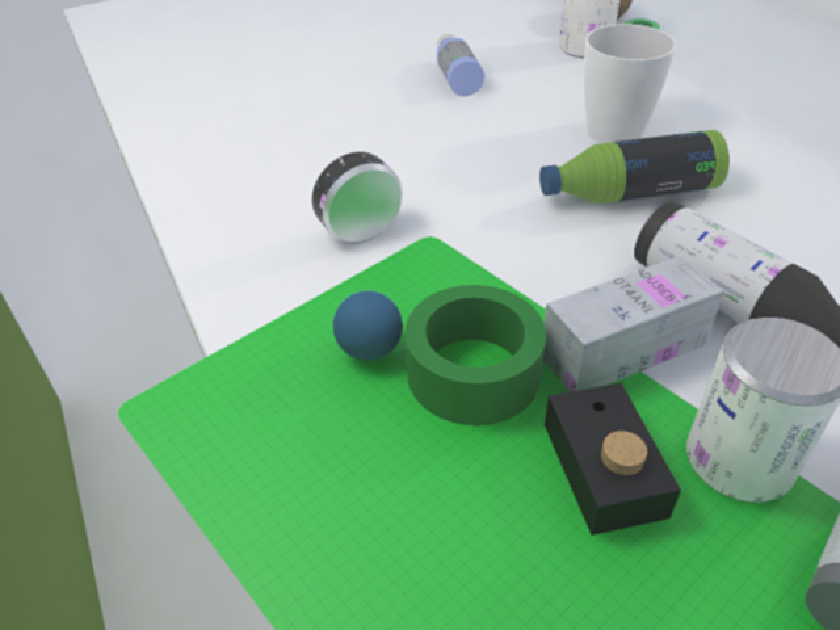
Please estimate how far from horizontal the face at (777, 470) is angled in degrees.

90 degrees

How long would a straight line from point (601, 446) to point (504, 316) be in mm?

140 mm

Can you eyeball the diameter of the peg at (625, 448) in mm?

28 mm

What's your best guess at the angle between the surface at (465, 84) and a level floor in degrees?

90 degrees

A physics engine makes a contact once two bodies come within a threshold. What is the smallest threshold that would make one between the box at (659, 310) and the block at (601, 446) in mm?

19 mm

